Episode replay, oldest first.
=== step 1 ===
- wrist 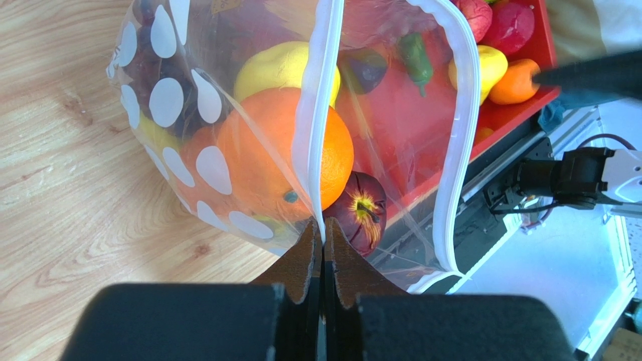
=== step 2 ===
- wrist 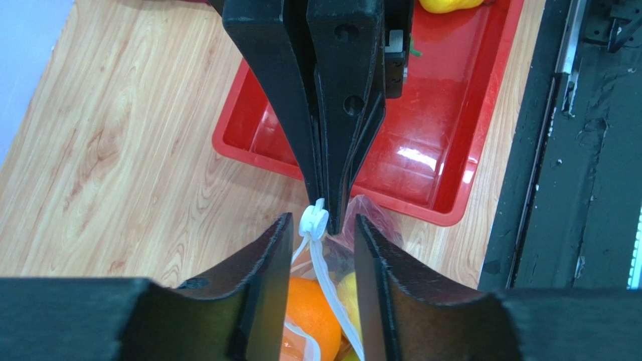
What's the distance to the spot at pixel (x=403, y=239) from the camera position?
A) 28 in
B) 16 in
B)
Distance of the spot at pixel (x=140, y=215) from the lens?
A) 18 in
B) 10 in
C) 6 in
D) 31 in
A)
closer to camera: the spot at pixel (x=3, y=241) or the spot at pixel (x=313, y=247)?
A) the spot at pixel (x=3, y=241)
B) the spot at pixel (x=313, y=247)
B)
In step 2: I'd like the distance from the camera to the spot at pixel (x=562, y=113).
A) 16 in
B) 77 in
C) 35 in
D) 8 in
A)
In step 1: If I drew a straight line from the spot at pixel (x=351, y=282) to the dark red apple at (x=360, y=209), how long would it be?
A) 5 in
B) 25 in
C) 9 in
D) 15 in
A)
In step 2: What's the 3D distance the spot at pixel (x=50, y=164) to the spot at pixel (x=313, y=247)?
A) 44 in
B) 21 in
B)
